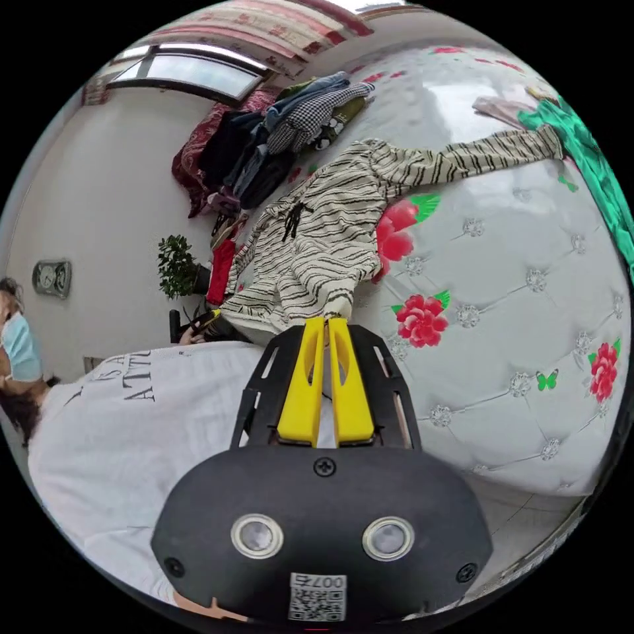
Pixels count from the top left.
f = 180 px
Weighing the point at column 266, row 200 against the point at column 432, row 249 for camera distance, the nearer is the point at column 432, row 249.
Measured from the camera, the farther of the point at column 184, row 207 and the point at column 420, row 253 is the point at column 184, row 207.
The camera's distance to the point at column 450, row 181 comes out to 26 cm.
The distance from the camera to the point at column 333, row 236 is 46 cm.
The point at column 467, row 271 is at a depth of 24 cm.
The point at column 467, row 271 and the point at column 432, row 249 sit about 8 cm from each other.
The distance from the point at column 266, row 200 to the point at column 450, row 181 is 94 cm.
